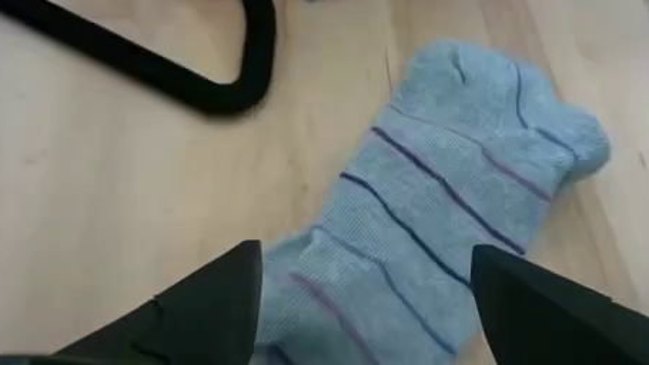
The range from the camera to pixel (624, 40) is 23.8 centimeters.
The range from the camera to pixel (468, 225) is 16.4 centimeters.
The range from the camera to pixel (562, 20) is 23.6 centimeters.
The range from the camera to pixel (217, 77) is 18.7 centimeters.
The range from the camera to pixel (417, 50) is 21.0 centimeters.
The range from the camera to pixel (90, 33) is 18.1 centimeters.
